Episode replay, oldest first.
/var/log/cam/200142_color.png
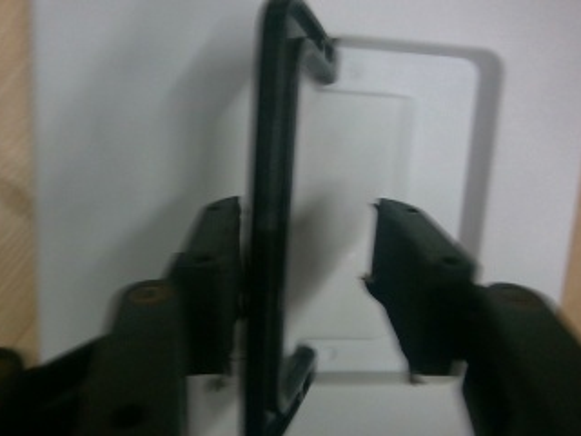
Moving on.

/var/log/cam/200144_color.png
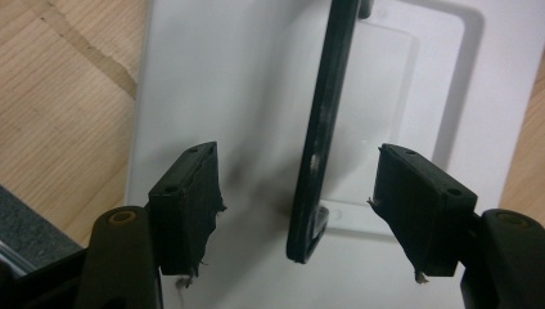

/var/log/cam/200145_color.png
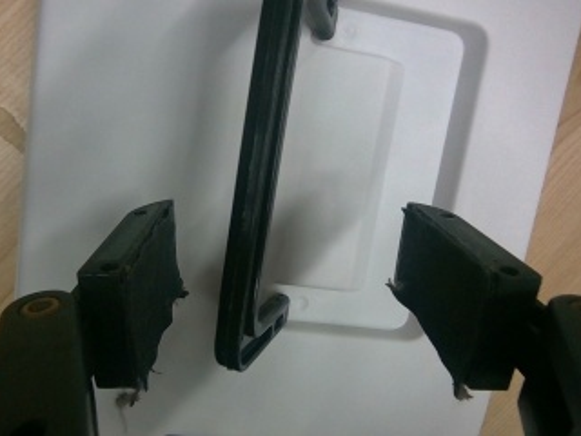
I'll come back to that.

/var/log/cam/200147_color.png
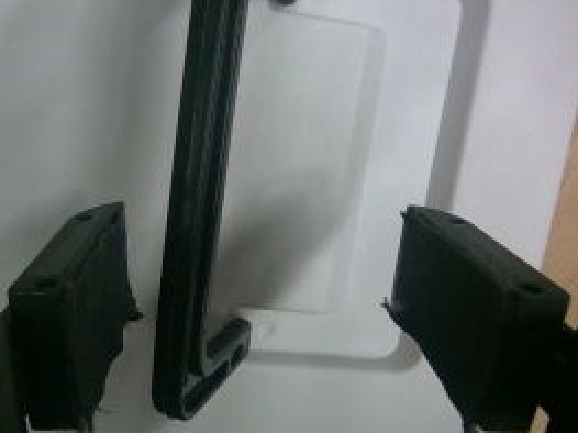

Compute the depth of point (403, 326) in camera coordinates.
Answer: Approximately 10.4 cm.
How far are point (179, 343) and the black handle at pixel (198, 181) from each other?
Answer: Approximately 3.2 cm.
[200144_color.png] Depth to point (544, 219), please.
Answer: Approximately 17.0 cm.
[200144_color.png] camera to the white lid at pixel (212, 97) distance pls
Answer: Approximately 12.3 cm.
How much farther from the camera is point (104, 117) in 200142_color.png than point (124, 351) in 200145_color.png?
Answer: 4.9 cm.
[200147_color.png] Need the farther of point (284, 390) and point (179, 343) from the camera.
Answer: Point (284, 390).
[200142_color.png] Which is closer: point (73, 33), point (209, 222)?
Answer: Point (209, 222).
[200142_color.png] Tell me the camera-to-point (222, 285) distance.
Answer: Approximately 7.3 cm.
